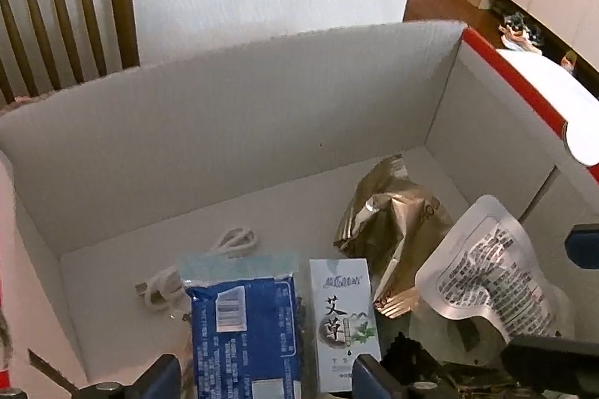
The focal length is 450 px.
### camera to the small white carton at [346, 329] distance pls
0.205 m.

### Looking at the picture, what's the actual width of the small white carton at [346, 329]?
0.030 m.

